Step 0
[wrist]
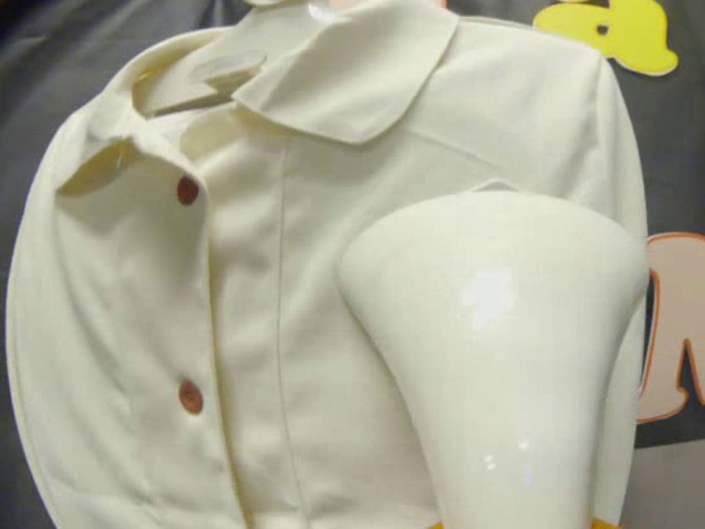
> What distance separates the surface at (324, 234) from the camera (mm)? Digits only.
171
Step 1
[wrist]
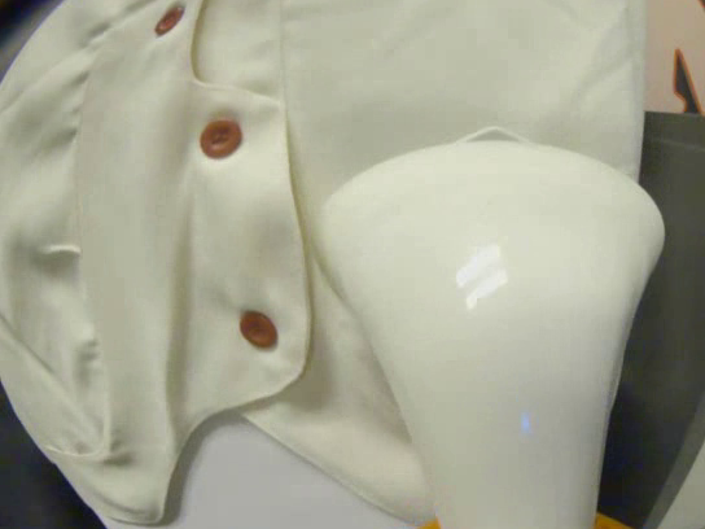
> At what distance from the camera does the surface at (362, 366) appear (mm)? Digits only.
154
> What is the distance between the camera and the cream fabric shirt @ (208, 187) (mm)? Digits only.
144
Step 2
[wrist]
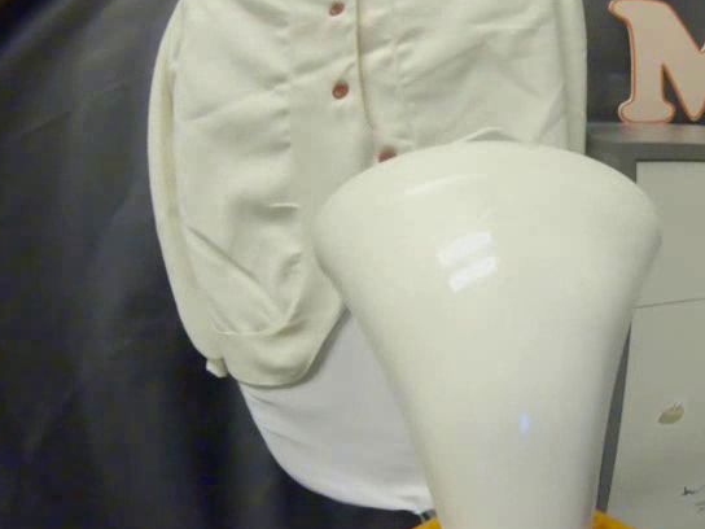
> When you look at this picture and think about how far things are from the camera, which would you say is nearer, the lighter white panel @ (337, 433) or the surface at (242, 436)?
lighter white panel @ (337, 433)
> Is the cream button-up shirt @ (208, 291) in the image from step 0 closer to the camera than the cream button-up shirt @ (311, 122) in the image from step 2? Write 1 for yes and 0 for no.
1
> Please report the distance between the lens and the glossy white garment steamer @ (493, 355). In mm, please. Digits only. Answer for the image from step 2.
81
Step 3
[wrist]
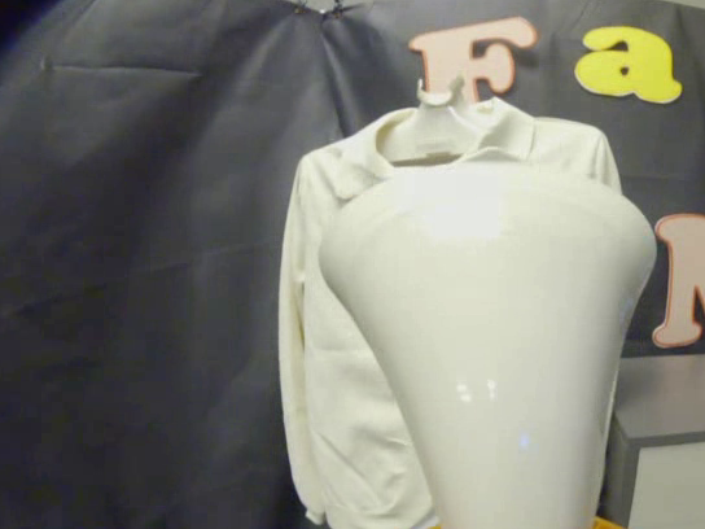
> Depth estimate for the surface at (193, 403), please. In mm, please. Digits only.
611
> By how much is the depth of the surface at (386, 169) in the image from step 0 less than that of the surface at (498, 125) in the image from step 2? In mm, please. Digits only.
129
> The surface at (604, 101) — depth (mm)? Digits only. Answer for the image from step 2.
585
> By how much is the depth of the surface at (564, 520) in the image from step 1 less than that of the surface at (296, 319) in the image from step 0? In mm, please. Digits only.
96
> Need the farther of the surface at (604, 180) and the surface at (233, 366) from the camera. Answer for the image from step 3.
surface at (233, 366)
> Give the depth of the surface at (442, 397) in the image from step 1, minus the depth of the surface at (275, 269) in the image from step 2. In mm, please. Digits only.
-294
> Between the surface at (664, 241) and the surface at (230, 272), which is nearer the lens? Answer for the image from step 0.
surface at (230, 272)
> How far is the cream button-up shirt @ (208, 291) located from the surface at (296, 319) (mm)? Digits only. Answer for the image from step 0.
44
